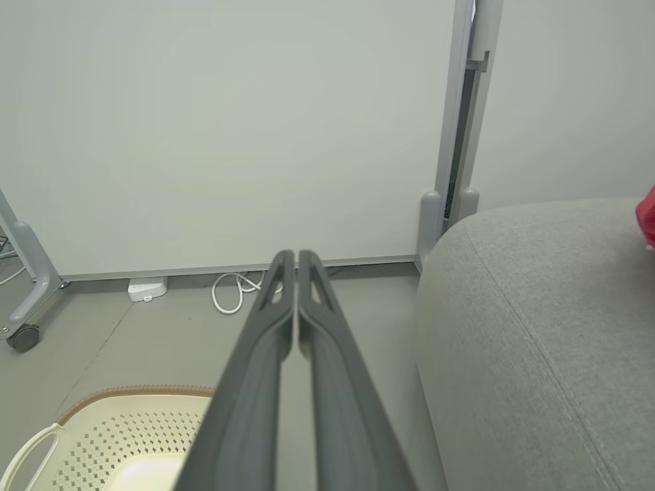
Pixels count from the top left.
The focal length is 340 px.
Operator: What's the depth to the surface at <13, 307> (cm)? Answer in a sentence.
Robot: The surface at <13, 307> appears at a camera distance of 82.8 cm.
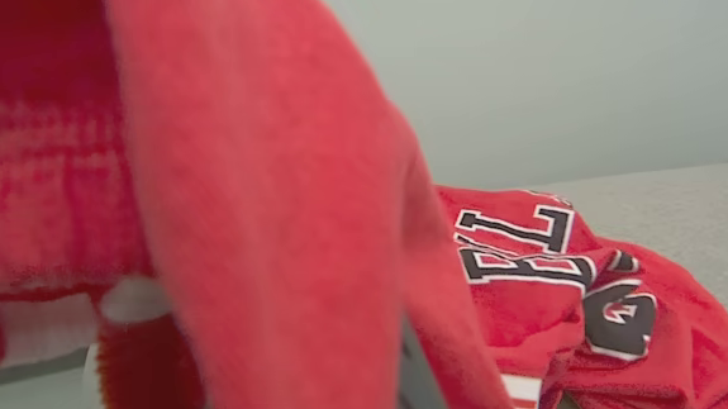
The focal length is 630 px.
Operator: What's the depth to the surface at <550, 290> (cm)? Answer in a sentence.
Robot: The surface at <550, 290> appears at a camera distance of 27.5 cm.
